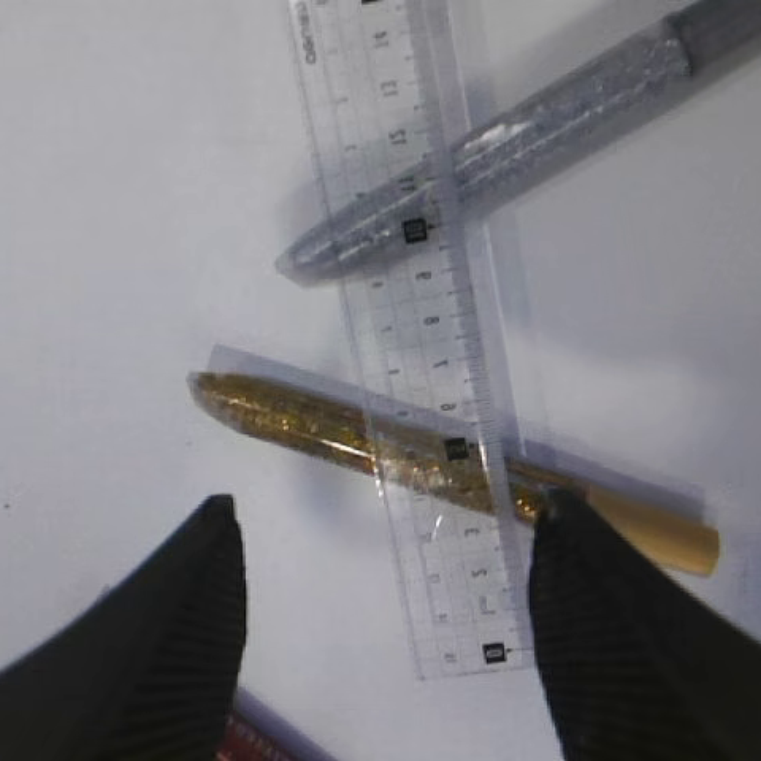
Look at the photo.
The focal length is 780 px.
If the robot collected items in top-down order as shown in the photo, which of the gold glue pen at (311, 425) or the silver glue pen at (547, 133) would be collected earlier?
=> The silver glue pen
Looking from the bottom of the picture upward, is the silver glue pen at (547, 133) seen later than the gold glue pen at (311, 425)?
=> Yes
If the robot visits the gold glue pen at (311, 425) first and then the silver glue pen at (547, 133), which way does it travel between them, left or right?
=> Right
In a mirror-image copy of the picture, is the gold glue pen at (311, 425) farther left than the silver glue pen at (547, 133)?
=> No
